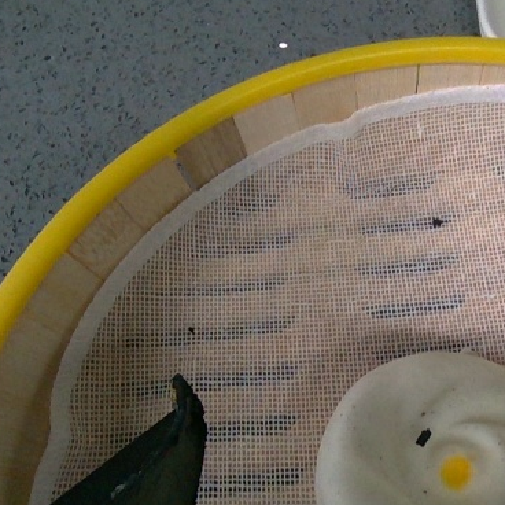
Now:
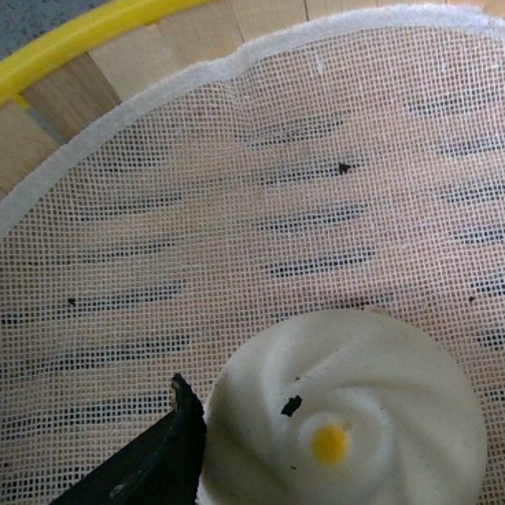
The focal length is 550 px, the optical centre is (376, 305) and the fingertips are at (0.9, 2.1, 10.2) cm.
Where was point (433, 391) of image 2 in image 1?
out of view
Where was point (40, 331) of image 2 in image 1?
[163, 355]
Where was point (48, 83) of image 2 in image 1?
[197, 141]
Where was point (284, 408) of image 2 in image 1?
[417, 439]
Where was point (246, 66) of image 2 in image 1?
[356, 129]
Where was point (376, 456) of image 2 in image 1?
[496, 485]
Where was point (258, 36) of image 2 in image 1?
[371, 104]
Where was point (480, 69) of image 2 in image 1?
out of view
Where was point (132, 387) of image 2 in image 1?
[246, 411]
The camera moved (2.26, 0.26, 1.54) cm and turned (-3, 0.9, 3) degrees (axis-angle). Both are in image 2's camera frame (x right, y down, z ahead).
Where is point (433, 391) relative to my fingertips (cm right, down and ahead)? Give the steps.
In image 1: out of view, so can't triangulate
Depth ≈ 10.1 cm
Right of the camera = (x - centre x) × depth / focal length = (433 - 376) × 10.1 / 550 = 1.0 cm
Down from the camera = (y - centre y) × depth / focal length = (391 - 305) × 10.1 / 550 = 1.6 cm
Offset = (right, down, depth) - fingertips = (1.0, 1.6, 10.1) - (0.9, 2.1, 10.2) = (0.1, -0.5, -0.1) cm
Between the fingers? yes
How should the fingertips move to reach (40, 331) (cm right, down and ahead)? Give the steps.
In image 1: (163, 355)
Lens distortion: small
Corrected for the turn = (163, 355) rotated by (3, -0.9, -3) degrees = (156, 338)
Parallax in x = 156 - 40 = 116 px
Pixels from centre = 156 - 376 = -220 px
Depth = (focal length × move right - pixels from centre × move ahead) / parallax = (550 × 2.26 - (-220) × 1.54) / 116 = (1243 - (-338.8)) / 116 = 1581.8 / 116 = 13.6 cm
Right of the camera = (x - centre x) × depth / focal length = (40 - 376) × 13.6 / 550 = -8.3 cm
Down from the camera = (y - centre y) × depth / focal length = (331 - 305) × 13.6 / 550 = 0.6 cm
Offset = (right, down, depth) - fingertips = (-8.3, 0.6, 13.6) - (0.9, 2.1, 10.2) = (-9.2, -1.5, 3.4) cm
Between the fingers? no
